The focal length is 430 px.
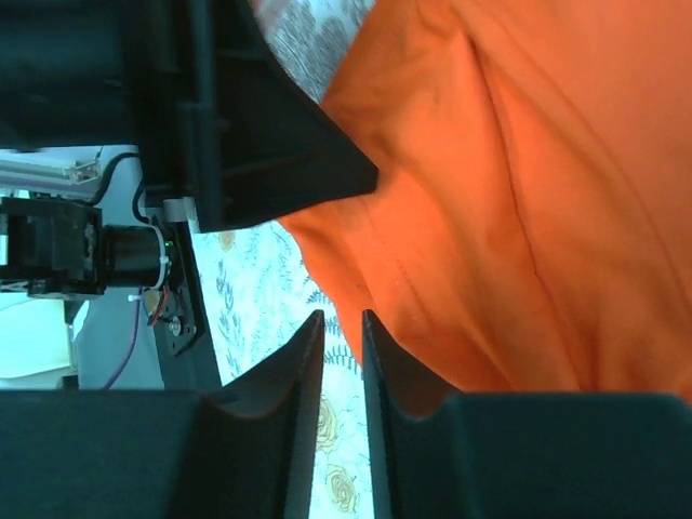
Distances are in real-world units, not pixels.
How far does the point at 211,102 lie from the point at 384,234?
4.17 inches

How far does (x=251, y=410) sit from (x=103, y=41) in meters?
0.12

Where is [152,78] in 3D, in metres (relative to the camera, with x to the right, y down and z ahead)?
(-0.060, -0.058, 0.131)

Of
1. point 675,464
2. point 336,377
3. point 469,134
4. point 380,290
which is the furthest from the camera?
point 336,377

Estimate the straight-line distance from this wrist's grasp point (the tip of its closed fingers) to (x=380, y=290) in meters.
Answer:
0.07

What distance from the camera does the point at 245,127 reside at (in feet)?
0.51

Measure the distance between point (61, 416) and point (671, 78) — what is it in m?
0.18

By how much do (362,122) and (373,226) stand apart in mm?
57

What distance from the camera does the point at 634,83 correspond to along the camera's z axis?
5.62 inches

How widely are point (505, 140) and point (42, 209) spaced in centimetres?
35.5

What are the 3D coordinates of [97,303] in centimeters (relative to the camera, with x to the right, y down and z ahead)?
(-39.2, 6.1, 66.5)

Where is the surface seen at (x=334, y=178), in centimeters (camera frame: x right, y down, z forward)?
(-0.5, -3.8, 18.7)

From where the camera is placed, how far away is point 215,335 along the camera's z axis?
0.37 metres

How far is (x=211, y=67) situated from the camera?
0.13 metres

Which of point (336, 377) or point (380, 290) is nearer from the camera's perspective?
point (380, 290)

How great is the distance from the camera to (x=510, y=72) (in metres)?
0.17

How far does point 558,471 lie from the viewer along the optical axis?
30 mm

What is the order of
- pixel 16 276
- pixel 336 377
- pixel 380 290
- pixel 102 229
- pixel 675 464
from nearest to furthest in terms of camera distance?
pixel 675 464
pixel 380 290
pixel 336 377
pixel 16 276
pixel 102 229

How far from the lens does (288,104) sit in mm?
159

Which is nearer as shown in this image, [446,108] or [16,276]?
[446,108]

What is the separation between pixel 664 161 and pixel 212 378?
0.35m

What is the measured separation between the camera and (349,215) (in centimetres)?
23.0

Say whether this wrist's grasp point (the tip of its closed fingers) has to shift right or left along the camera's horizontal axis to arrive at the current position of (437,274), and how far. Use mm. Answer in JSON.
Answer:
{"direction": "right", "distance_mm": 42}

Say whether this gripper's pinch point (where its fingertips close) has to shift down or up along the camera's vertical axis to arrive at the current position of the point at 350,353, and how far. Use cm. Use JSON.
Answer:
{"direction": "down", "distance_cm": 3.3}

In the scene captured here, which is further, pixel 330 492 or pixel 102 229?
pixel 102 229

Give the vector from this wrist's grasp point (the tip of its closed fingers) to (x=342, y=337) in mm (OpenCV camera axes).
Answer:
(-1, 25, 104)

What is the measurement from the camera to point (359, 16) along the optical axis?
0.25m
